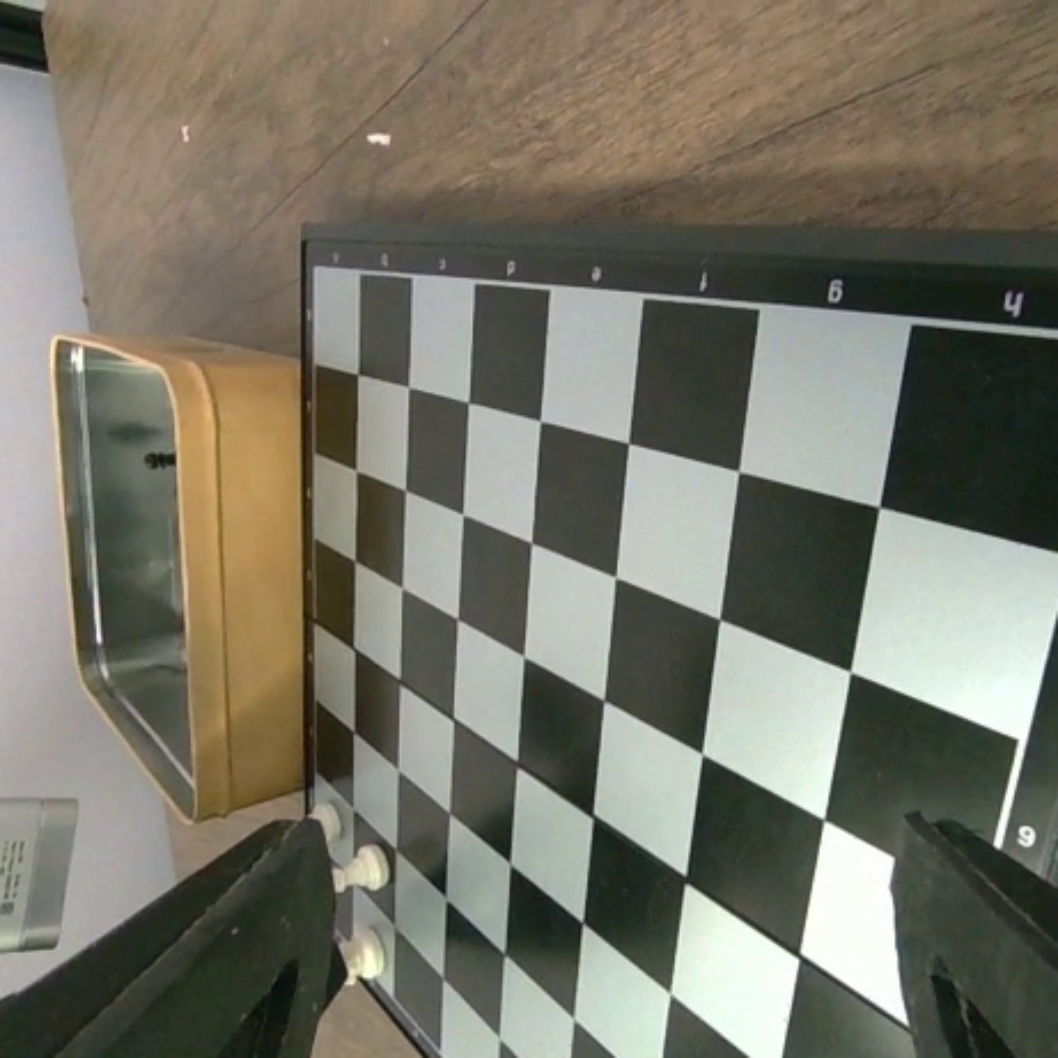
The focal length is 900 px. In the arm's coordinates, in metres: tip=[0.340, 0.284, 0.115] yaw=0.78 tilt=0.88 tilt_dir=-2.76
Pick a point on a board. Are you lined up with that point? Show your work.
Board: pixel (730, 549)
Spot straight below the gripper: (980, 713)
Error right in the image ~ -0.053 m
Error up in the image ~ 0.023 m
Image right, in the arm's axes = (cos(yaw), sin(yaw)) = (cos(0.78), sin(0.78)) = (0.711, 0.703)
Image up, in the arm's axes = (-sin(yaw), cos(yaw)) = (-0.703, 0.711)
Move = error right * image right + error up * image up = -0.053 * (0.711, 0.703) + 0.023 * (-0.703, 0.711) = (-0.054, -0.021) m
Goal = tip + move = (0.340, 0.284) + (-0.054, -0.021) = (0.286, 0.263) m
Distance to move = sqrt((-0.054)**2 + (-0.021)**2) = 0.058 m
Lined up (within 0.02 m)? 0.058 >= 0.02, so no
